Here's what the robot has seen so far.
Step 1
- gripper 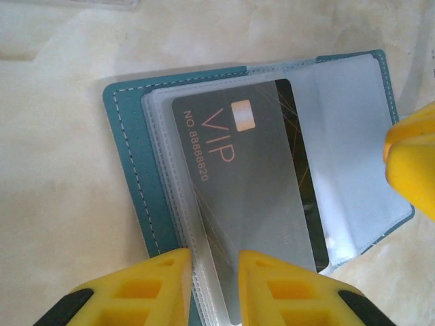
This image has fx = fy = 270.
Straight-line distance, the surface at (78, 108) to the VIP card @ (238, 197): 6.3 centimeters.
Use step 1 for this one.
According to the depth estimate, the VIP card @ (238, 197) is 10.0 centimeters from the camera.
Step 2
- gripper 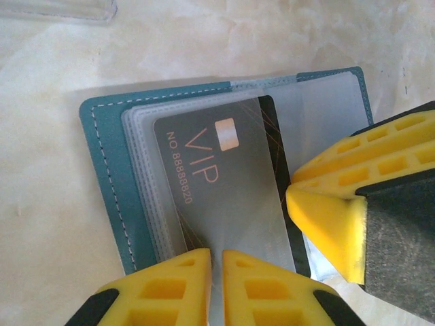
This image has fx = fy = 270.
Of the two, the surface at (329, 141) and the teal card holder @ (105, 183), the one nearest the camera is the teal card holder @ (105, 183).
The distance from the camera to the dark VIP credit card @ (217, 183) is 9.8 centimeters.
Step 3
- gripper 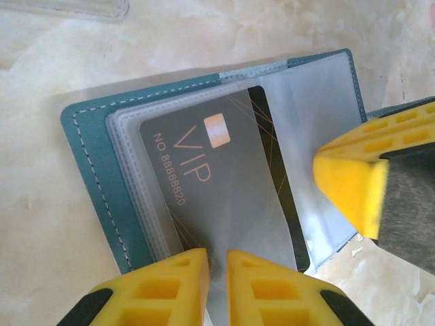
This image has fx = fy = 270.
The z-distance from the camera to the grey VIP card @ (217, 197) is 9.8 centimeters.
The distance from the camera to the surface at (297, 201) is 12.3 centimeters.
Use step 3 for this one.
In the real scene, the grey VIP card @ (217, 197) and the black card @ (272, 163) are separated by 3.1 centimeters, point to point.
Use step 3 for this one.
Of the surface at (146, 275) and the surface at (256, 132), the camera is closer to the surface at (146, 275).
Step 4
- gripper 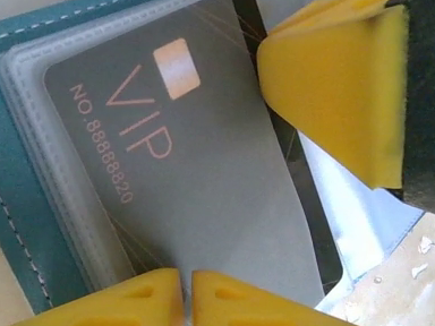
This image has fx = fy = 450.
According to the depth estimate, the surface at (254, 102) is 10.6 centimeters from the camera.
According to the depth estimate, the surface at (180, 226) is 9.5 centimeters from the camera.
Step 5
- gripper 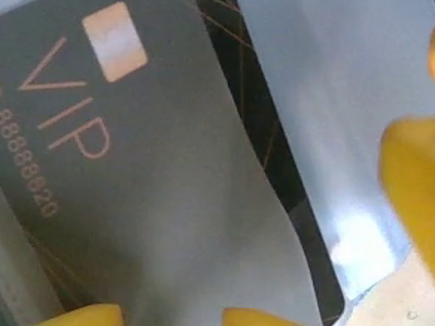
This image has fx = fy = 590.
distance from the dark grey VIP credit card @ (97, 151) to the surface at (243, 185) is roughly 3.0 centimeters
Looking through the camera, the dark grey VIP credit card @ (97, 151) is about 8.8 centimeters away.
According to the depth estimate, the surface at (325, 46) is 12.7 centimeters from the camera.
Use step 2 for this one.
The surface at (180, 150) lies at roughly 9.2 centimeters from the camera.
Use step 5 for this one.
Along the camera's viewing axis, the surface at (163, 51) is 9.5 centimeters out.
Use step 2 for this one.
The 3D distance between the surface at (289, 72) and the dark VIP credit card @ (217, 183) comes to 7.8 centimeters.
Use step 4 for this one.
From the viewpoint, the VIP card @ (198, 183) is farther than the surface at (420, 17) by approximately 3.1 centimeters.
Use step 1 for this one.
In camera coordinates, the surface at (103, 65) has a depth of 9.1 centimeters.
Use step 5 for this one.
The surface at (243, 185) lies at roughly 10.6 centimeters from the camera.
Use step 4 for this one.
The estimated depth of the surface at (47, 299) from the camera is 8.5 centimeters.
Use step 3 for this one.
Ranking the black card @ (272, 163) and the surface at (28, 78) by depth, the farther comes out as the black card @ (272, 163).
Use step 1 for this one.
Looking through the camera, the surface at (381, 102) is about 15.3 centimeters away.
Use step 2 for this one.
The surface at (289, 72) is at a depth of 13.8 centimeters.
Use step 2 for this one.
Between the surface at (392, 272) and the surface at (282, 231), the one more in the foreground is the surface at (392, 272).
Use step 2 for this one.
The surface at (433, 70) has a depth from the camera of 22.7 centimeters.
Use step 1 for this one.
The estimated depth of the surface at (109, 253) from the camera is 9.0 centimeters.
